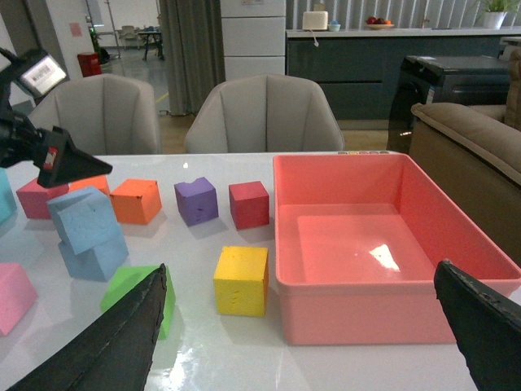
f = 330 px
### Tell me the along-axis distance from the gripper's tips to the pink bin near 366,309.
Approx. 153 mm.

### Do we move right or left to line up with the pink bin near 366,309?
Right.

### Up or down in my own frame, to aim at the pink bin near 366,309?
Down.

